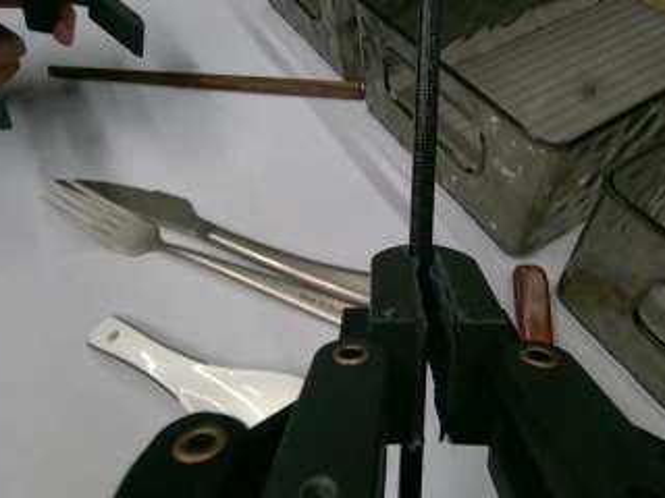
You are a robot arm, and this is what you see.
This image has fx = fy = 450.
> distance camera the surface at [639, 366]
17.1 cm
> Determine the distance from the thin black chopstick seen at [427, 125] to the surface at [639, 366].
14.8 cm
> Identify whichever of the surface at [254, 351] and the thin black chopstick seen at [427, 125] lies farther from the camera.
The surface at [254, 351]
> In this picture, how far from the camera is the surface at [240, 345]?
21.5 cm
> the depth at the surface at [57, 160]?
31.5 cm
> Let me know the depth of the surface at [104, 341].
21.6 cm
